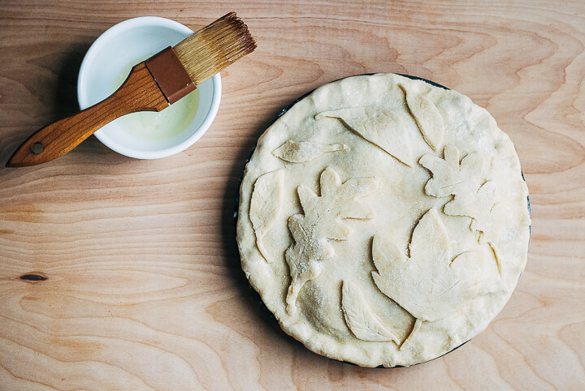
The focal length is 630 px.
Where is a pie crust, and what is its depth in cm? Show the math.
Location: (383, 220)
Opposite edges: (259, 293), (513, 147)
Size in pixels = sqrt((513 - 259)^2 + (293 - 147)^2) = 293 px
Real size ≈ 24.3 cm
Distance from the camera = focal length * real size / size in pixels = 630 * 24.3 / 293 = 52.2 cm
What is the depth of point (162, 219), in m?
0.575
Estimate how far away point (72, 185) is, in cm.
57.6
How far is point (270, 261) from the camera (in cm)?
53.4
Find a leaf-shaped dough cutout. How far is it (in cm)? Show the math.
Location: (322, 225)
Opposite edges: (288, 311), (351, 178)
Size in pixels = sqrt((351 - 288)^2 + (311 - 178)^2) = 147 px
Real size ≈ 12.2 cm
Distance from the camera = focal length * real size / size in pixels = 630 * 12.2 / 147 = 52.3 cm
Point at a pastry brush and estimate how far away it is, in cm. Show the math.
Location: (145, 88)
Opposite edges: (6, 165), (245, 29)
Size in pixels = sqrt((245 - 6)^2 + (165 - 29)^2) = 275 px
Real size ≈ 21.4 cm
Distance from the camera = focal length * real size / size in pixels = 630 * 21.4 / 275 = 49.0 cm
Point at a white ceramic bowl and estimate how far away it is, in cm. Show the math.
Location: (126, 55)
Opposite edges: (110, 29), (178, 151)
Size in pixels = sqrt((178 - 110)^2 + (151 - 29)^2) = 140 px
Real size ≈ 11.8 cm
Distance from the camera = focal length * real size / size in pixels = 630 * 11.8 / 140 = 53.1 cm
